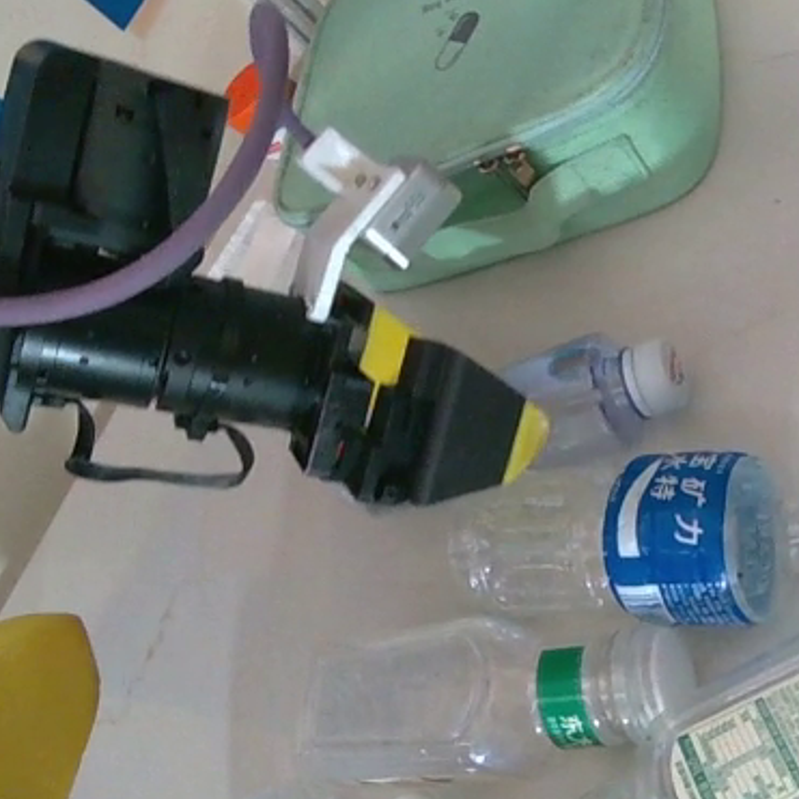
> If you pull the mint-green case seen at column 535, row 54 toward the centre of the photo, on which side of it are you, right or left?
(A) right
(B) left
B
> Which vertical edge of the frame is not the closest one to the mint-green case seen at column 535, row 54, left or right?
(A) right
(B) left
B
